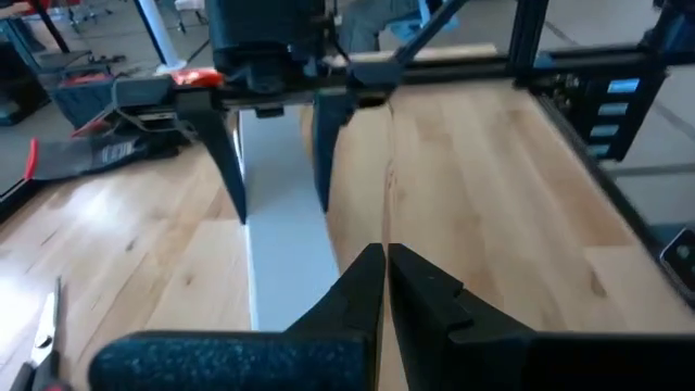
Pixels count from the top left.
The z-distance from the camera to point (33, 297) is 355 millimeters.
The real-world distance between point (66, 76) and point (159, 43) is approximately 838 millimeters.
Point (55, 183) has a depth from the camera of 517 millimeters.
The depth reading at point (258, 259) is 203 millimeters.
